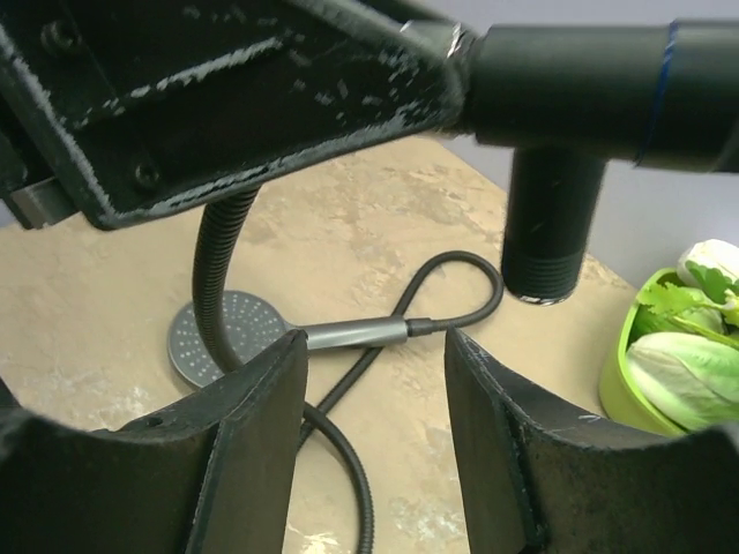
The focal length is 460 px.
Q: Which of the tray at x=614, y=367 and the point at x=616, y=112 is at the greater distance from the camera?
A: the tray at x=614, y=367
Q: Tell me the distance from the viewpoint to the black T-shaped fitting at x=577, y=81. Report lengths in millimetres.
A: ~80 mm
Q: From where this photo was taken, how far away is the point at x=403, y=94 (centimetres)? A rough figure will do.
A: ~9 cm
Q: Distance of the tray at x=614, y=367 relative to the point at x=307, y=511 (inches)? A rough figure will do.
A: ~14 in
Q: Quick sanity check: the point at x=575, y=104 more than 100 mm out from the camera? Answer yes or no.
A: no
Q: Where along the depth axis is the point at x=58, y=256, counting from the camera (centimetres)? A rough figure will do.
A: ~49 cm
